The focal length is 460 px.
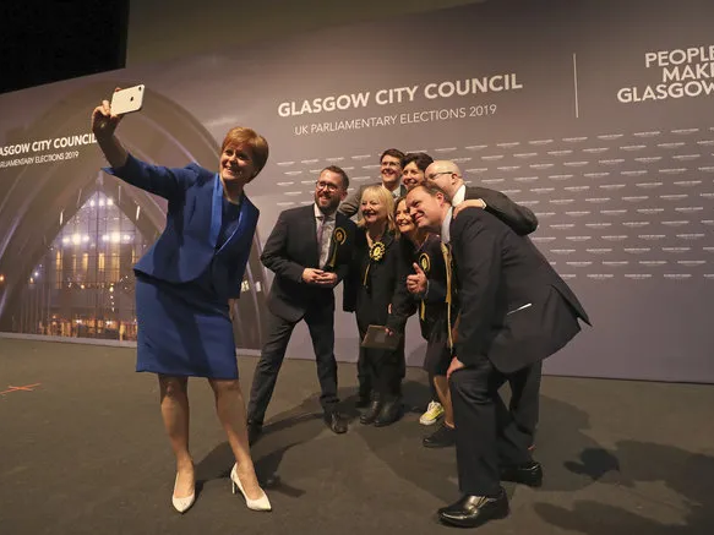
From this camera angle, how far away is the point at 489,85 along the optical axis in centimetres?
381

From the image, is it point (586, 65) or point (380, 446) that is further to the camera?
point (586, 65)

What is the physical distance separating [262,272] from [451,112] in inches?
86.9

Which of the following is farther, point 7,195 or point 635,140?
point 7,195

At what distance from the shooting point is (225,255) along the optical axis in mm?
1511

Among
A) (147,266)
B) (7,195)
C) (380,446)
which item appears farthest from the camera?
(7,195)

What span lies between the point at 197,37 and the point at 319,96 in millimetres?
1927

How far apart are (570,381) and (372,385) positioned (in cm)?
169

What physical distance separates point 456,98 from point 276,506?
341cm

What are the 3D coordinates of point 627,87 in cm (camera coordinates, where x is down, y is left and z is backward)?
(-134, -201, -346)

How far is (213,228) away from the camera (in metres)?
1.47

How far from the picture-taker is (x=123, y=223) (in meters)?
4.88

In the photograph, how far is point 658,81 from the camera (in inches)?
134

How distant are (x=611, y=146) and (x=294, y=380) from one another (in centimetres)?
294

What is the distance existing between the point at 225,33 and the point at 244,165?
428 centimetres

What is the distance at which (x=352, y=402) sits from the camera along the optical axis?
286cm

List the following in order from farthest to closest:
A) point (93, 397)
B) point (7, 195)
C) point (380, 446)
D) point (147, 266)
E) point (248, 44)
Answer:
point (7, 195) → point (248, 44) → point (93, 397) → point (380, 446) → point (147, 266)

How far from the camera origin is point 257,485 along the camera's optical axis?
1.56 m

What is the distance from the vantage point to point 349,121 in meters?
4.15

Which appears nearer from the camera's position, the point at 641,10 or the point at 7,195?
the point at 641,10

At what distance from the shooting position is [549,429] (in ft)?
7.72

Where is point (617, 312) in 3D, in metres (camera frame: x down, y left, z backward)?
(0.34, -1.93, -3.44)

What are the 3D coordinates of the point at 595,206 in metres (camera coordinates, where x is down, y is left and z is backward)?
(-0.46, -1.79, -3.49)
